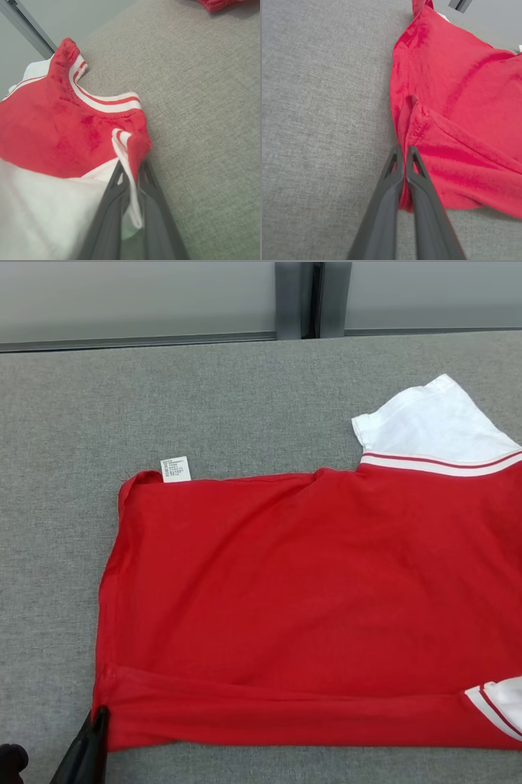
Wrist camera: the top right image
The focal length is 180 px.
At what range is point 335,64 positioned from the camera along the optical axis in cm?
15.3

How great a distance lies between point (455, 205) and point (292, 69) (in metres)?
0.16

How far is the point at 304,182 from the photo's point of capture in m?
0.11

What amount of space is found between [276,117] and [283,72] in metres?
0.04

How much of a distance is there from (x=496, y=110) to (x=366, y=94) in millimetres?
141

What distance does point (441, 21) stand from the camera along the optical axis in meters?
0.23

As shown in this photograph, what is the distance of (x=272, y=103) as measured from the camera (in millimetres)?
123

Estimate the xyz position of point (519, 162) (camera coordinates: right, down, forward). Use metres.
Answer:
(0.126, 0.032, 0.161)

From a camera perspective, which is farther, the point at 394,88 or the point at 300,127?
the point at 394,88

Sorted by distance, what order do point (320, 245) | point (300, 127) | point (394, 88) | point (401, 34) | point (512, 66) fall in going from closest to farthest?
point (320, 245), point (300, 127), point (394, 88), point (401, 34), point (512, 66)

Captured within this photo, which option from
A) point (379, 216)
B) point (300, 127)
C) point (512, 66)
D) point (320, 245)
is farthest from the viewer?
point (512, 66)

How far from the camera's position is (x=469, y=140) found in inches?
5.59

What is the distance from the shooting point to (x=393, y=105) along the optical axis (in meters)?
0.14

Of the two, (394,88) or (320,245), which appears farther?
(394,88)

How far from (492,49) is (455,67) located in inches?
3.69

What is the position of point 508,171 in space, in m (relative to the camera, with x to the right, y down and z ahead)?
(0.104, 0.037, 0.147)

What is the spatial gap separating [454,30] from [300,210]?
25.5 centimetres

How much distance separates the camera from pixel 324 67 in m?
0.15

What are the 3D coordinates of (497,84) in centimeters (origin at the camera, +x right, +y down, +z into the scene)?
(12.8, -5.5, 20.3)

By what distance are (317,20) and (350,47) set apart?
0.136 ft

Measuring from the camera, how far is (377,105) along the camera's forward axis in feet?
0.48

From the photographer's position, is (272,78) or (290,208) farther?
(272,78)

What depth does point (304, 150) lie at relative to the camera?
116 mm
